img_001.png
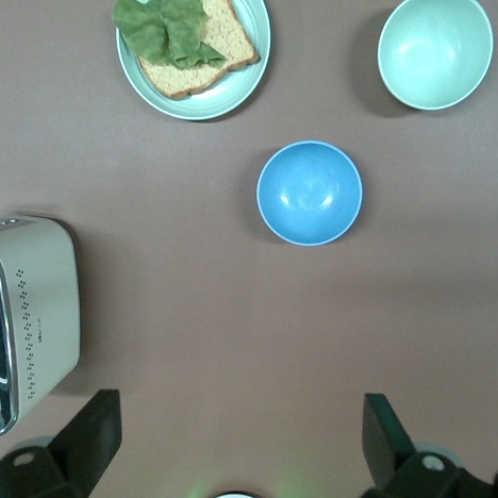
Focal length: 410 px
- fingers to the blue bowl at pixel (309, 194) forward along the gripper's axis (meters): 0.417
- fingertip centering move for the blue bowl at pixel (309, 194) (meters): 0.066 right, 0.117 up
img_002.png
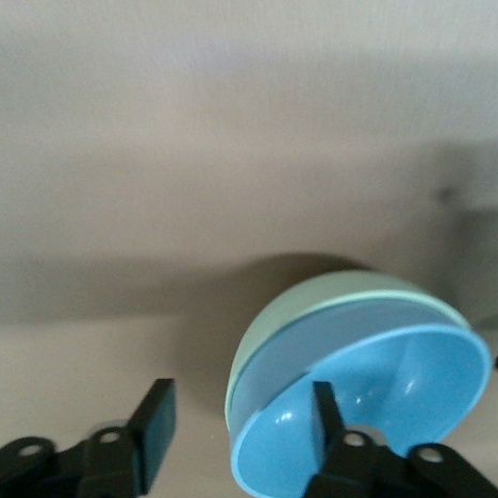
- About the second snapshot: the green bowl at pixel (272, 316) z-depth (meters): 0.197
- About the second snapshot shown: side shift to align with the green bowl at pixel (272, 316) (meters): 0.012 right
